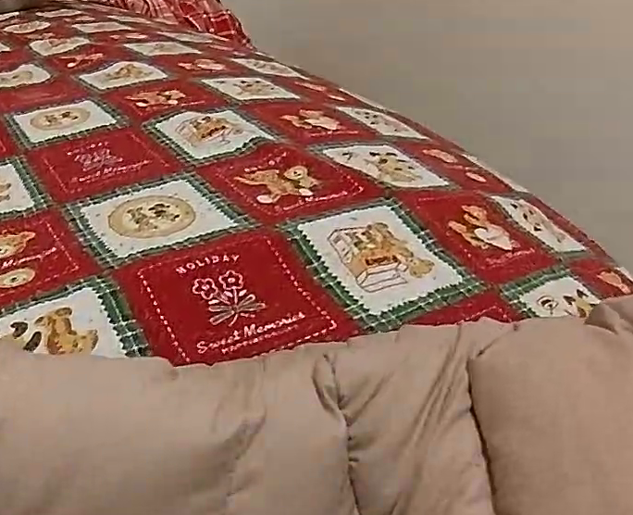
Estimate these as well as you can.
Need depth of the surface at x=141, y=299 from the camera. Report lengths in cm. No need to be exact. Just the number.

26

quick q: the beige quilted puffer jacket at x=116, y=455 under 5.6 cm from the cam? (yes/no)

No

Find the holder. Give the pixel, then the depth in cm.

Not in view

